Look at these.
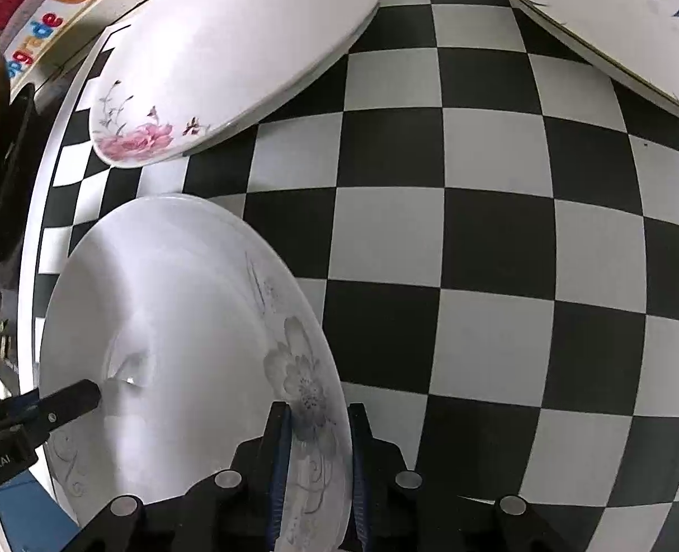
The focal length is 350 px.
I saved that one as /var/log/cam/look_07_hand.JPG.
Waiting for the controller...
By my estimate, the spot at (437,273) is 11.6 centimeters from the camera.
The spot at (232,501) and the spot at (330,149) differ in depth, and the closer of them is the spot at (232,501).
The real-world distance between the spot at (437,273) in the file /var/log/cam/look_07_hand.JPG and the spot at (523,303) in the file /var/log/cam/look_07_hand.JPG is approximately 3.2 centimeters.
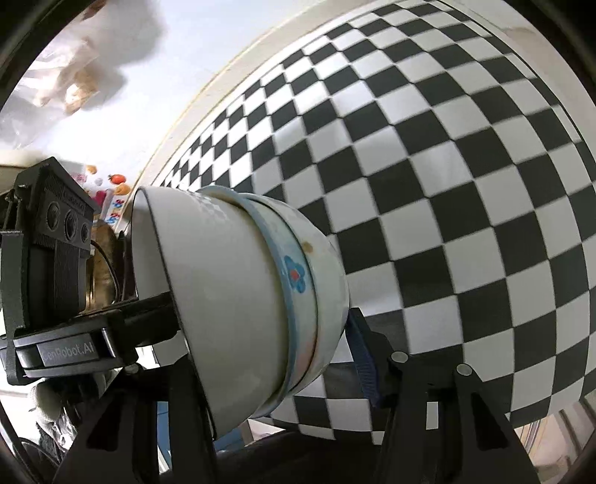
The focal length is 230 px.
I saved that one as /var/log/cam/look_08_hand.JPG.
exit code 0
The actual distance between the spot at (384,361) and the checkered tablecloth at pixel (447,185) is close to 13.3 centimeters.
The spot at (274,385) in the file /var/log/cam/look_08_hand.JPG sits 7.2 centimeters from the camera.
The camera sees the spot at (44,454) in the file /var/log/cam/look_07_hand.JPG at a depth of 18.6 centimeters.
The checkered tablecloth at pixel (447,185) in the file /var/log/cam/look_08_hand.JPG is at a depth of 13.5 centimeters.
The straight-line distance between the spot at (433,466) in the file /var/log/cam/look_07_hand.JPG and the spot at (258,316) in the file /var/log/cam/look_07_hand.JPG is 8.6 centimeters.
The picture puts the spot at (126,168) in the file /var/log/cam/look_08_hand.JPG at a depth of 46.0 centimeters.
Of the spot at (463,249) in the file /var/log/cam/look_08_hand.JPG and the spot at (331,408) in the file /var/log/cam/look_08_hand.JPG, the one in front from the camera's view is the spot at (463,249) in the file /var/log/cam/look_08_hand.JPG.
